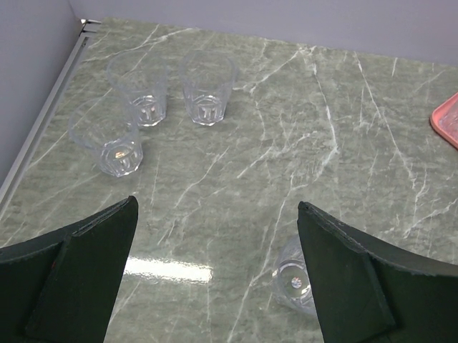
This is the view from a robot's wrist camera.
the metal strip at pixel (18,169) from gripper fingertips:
41.3 cm
